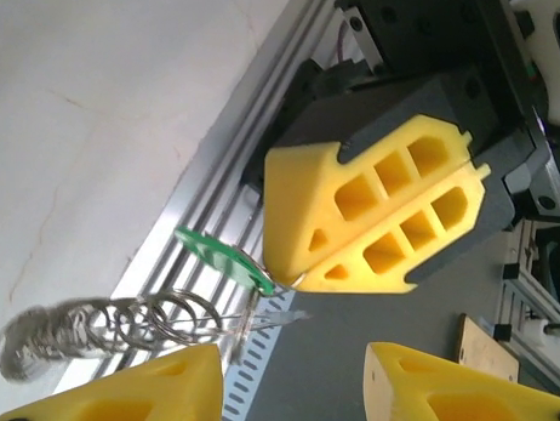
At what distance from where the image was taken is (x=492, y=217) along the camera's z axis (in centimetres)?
13.8

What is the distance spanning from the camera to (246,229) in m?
0.507

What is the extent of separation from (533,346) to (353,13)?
776mm

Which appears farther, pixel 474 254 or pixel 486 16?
pixel 474 254

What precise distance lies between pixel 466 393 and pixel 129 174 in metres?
0.405

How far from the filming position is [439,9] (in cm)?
13.1

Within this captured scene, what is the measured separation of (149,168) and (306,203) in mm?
351

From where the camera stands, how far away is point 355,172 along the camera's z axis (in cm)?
12.4

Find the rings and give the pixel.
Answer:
(103, 326)

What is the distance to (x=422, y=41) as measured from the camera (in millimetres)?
145

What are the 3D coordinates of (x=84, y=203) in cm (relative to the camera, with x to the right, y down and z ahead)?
(-16.7, -0.6, 40.8)

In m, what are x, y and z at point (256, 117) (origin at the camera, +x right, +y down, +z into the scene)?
(-0.027, -0.107, 0.542)

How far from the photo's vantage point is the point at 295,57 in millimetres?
597

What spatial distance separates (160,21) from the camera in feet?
1.589

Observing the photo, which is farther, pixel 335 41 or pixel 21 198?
pixel 335 41

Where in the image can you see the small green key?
(220, 256)

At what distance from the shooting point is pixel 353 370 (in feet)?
1.835

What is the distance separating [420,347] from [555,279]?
1302 mm

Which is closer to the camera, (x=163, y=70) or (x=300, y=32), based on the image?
(x=163, y=70)
